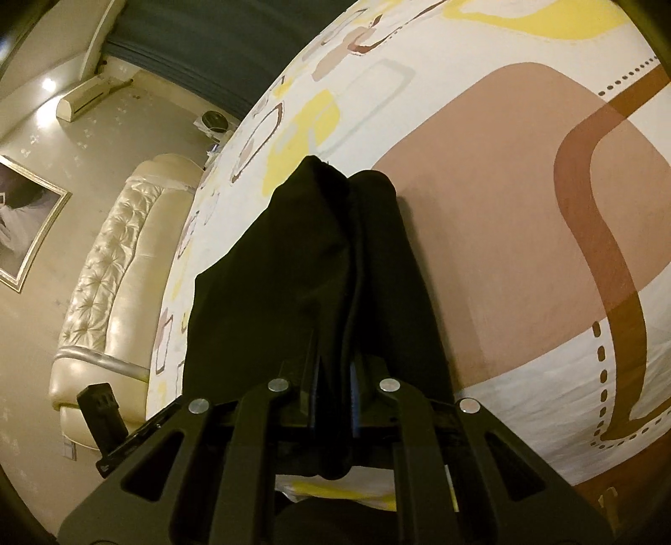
**How far is the cream tufted headboard near (114, 268) from me, looking through this camera? Measure in m. No need to be exact. Number only.**
1.03

**how far away is the point at (527, 338) from the camera in this shot
Measure in m. No need to be exact. Number only.**
0.08

**In terms of distance from the camera, does the point at (449, 314) exceed the point at (414, 144)? Write 1 for yes and 0 for no.**
0

**Is the distance from the camera to the point at (352, 263) greater than the distance to the point at (426, 188)? Write 1 for yes and 0 for no.**
0

**I'm trying to figure out if the point at (159, 85) or the point at (414, 406) is closer to the camera. Which?**
point at (414, 406)

**Calculate the distance from the point at (352, 263) to the cream tufted headboard near (114, 268). Measure in m. No need to be exact. Number only.**
1.52

**What's the 3D distance the point at (449, 314) to the point at (414, 406)? Measure in m. No need to be exact. Number only.**
0.06

